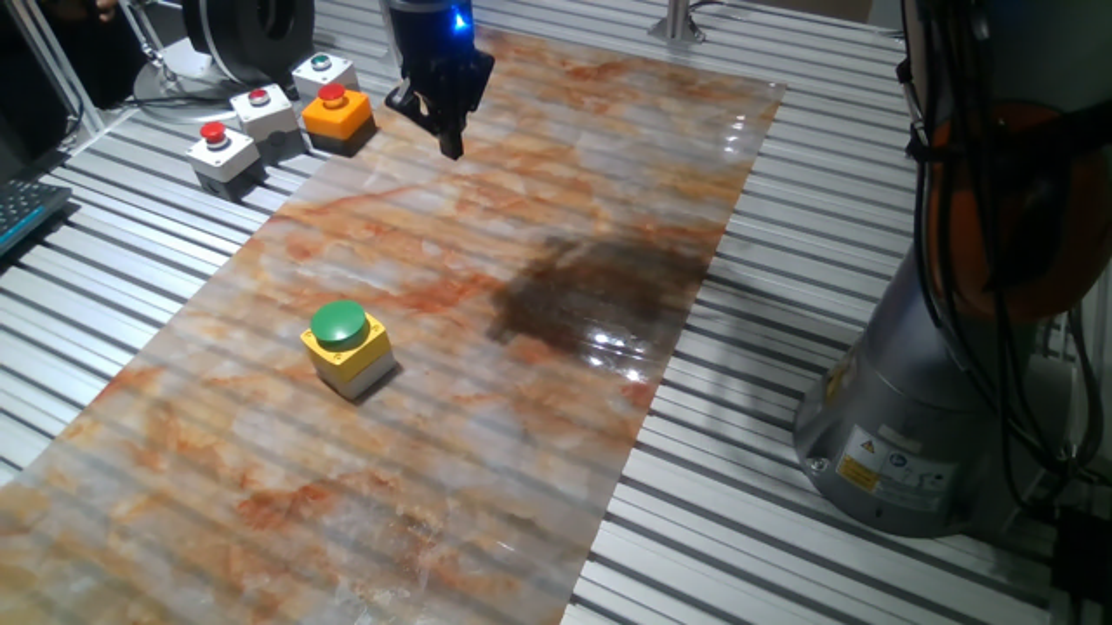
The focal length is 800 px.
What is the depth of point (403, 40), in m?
0.72
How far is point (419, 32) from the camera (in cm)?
70.6
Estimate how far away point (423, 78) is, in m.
0.75
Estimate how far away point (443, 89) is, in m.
0.76
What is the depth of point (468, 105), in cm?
81.5
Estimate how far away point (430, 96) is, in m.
0.77
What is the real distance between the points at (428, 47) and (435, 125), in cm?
8.8
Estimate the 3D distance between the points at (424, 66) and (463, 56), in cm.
4.8
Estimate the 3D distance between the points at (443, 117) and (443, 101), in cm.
2.1
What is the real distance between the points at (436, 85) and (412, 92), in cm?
2.4
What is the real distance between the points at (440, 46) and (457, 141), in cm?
13.0
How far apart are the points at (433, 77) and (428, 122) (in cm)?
4.4
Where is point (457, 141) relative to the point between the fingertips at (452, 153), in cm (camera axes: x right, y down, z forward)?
0.7, -1.0, -1.2
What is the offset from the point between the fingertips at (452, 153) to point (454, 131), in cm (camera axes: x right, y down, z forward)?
0.4, -2.0, -1.9
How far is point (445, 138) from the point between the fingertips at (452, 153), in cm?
3.2
